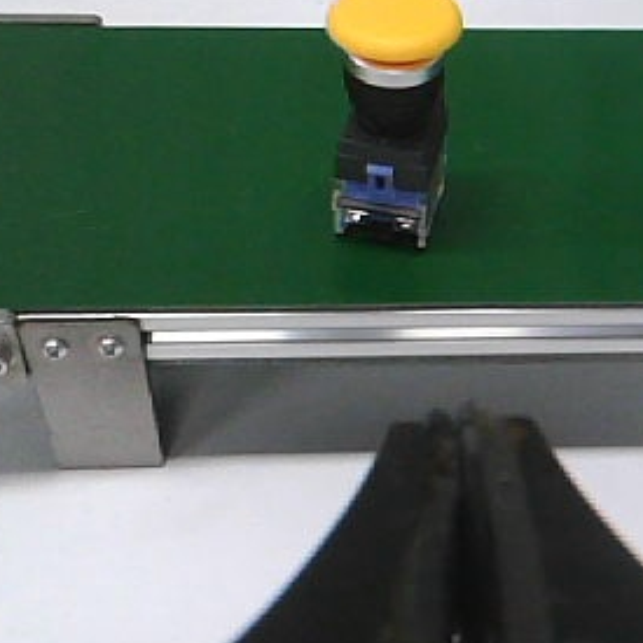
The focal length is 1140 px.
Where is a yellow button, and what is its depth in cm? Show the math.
Pixel: (396, 22)
Edges: (328, 22), (461, 22)
Size in pixels = 461 - 328 = 133 px
Physical size ~ 3.7 cm
Distance = focal length * physical size / size in pixels = 1140 * 3.7 / 133 = 31.7 cm
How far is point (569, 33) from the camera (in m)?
0.45
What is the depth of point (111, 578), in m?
0.34
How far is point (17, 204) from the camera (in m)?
0.36
